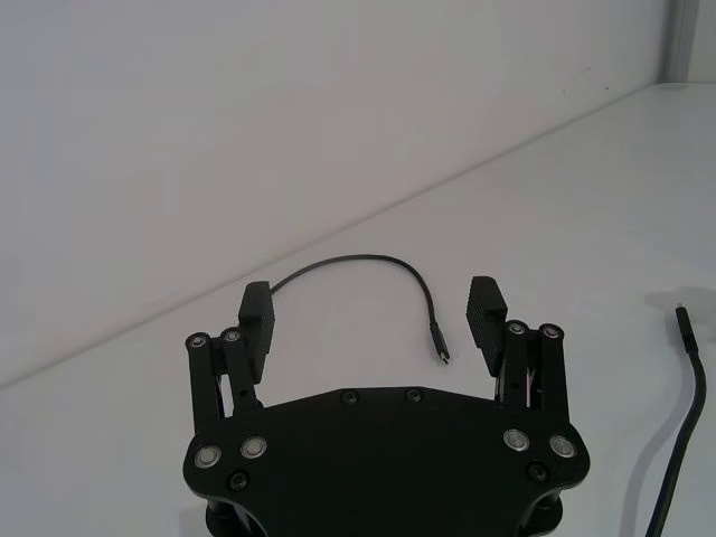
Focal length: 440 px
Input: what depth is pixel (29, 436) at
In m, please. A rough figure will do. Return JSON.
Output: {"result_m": 0.40}
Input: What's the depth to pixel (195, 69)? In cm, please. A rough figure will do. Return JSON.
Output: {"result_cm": 44}
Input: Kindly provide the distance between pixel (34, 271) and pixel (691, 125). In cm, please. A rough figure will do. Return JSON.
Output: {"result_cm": 90}
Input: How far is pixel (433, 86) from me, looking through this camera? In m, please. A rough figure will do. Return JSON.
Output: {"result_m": 0.60}
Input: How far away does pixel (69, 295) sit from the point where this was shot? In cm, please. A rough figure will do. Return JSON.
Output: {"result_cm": 45}
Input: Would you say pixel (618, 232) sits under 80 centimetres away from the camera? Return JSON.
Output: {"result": true}
